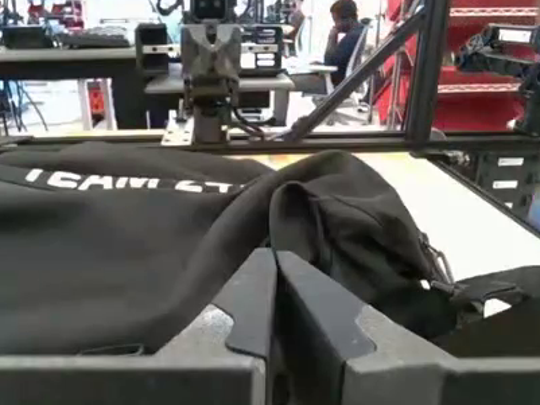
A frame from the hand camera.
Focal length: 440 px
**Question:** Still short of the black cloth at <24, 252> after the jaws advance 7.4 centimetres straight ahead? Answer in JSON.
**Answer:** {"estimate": true}

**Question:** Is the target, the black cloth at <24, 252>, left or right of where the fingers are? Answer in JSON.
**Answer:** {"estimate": "left"}

